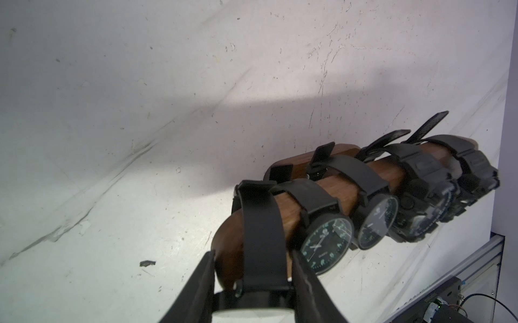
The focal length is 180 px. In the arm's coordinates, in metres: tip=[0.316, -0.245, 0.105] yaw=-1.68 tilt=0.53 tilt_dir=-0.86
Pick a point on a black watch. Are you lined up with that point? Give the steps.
Black watch: pixel (260, 223)
Going straight down, the gripper lands at: (254, 261)
Error right in the image ≈ -0.004 m
Error up in the image ≈ 0.027 m
Image right, in the arm's axes = (cos(yaw), sin(yaw)) = (cos(-1.68), sin(-1.68)) = (-0.109, -0.994)
Image up, in the arm's axes = (-sin(yaw), cos(yaw)) = (0.994, -0.109)
Move = error right × image right + error up × image up = -0.004 × (-0.109, -0.994) + 0.027 × (0.994, -0.109) = (0.027, 0.001) m
New position = tip + move = (0.316, -0.245) + (0.027, 0.001) = (0.343, -0.244) m
Distance to move = √(0.027² + 0.001²) = 0.027 m
Lined up (within 0.02 m)? 0.027 ≥ 0.02, so no
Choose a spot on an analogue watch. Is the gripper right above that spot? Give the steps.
Analogue watch: pixel (326, 243)
Going straight down, the gripper lands at: (254, 261)
Error right in the image ≈ 0.034 m
Error up in the image ≈ 0.010 m
Image right, in the arm's axes = (cos(yaw), sin(yaw)) = (cos(-1.68), sin(-1.68)) = (-0.109, -0.994)
Image up, in the arm's axes = (-sin(yaw), cos(yaw)) = (0.994, -0.109)
Move = error right × image right + error up × image up = 0.034 × (-0.109, -0.994) + 0.010 × (0.994, -0.109) = (0.006, -0.035) m
New position = tip + move = (0.316, -0.245) + (0.006, -0.035) = (0.322, -0.280) m
Distance to move = √(0.006² + (-0.035)²) = 0.036 m
Lined up (within 0.02 m)? 0.036 ≥ 0.02, so no
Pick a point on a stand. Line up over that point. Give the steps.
Stand: pixel (346, 190)
Going straight down, the gripper lands at: (254, 261)
Error right in the image ≈ 0.056 m
Error up in the image ≈ 0.031 m
Image right, in the arm's axes = (cos(yaw), sin(yaw)) = (cos(-1.68), sin(-1.68)) = (-0.109, -0.994)
Image up, in the arm's axes = (-sin(yaw), cos(yaw)) = (0.994, -0.109)
Move = error right × image right + error up × image up = 0.056 × (-0.109, -0.994) + 0.031 × (0.994, -0.109) = (0.025, -0.059) m
New position = tip + move = (0.316, -0.245) + (0.025, -0.059) = (0.341, -0.304) m
Distance to move = √(0.025² + (-0.059)²) = 0.064 m
Lined up already (within 0.02 m)? 0.064 ≥ 0.02, so no
